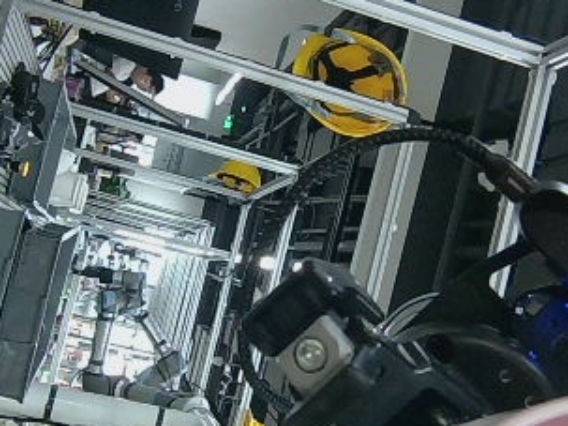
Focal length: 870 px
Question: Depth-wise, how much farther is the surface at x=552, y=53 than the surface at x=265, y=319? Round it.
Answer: 43 inches

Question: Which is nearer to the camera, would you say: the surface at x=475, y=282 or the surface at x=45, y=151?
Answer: the surface at x=475, y=282

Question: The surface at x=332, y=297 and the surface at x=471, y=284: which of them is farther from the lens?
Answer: the surface at x=471, y=284

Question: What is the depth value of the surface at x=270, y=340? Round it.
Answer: 9 inches

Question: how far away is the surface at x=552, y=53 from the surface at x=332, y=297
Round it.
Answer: 47 inches

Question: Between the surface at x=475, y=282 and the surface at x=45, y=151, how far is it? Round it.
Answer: 78 inches

